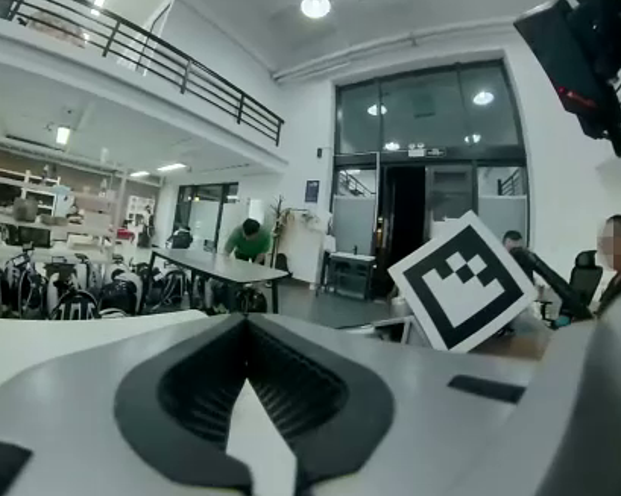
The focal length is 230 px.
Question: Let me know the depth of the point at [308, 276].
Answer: Estimated at 4.47m.

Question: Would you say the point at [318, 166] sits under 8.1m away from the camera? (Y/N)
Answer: Y

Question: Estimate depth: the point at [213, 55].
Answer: The depth is 2.90m.

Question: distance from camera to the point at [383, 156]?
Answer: It's about 4.09m away.

